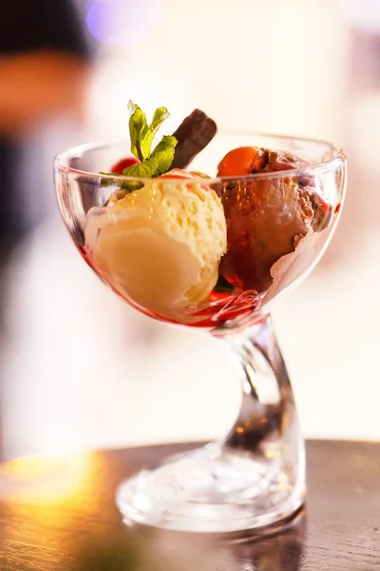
Prompt: Depth reading at the chocolate ice cream scoop @ (264, 214)?
Response: About 54.6 cm

Prompt: Tell me how far into the scene the vanilla ice cream scoop @ (160, 244) sits, measured from the camera.
Response: About 54.8 cm

Prompt: what depth is the glass rim at
Response: About 54.2 cm

Prompt: How far back from the lens is the mint sprig?
Response: About 56.9 cm

Prompt: I need to know: is the surface at (192, 301) over 30 cm from the camera? True or false?
Response: True

